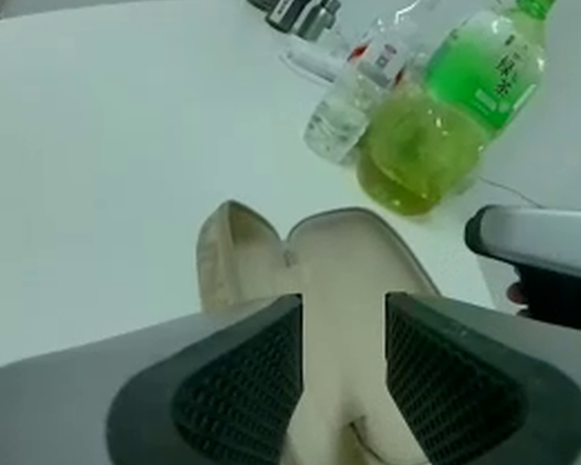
Tell me the distance from the camera to the point at [43, 263]. Roughly is fine. Use a full sentence.
The point at [43, 263] appears at a camera distance of 17 cm.
which is deeper the point at [67, 143] or the point at [205, 58]
Use a full sentence.
As for the point at [67, 143] and the point at [205, 58], the farther away is the point at [205, 58].
Taking 40 cm as the threshold, is the point at [535, 199] beyond it from the camera? True or false?
True.
Depth of the point at [270, 192] from the viewer? Roughly is fine. Use a full sentence.
The camera is separated from the point at [270, 192] by 31 cm.
Compute the depth of the point at [386, 112] in camera coordinates. Roughly is fine. Use a full sentence.
The camera's distance to the point at [386, 112] comes out to 35 cm.
The point at [372, 76] — depth? Roughly is fine. Use a full sentence.
The depth of the point at [372, 76] is 32 cm.
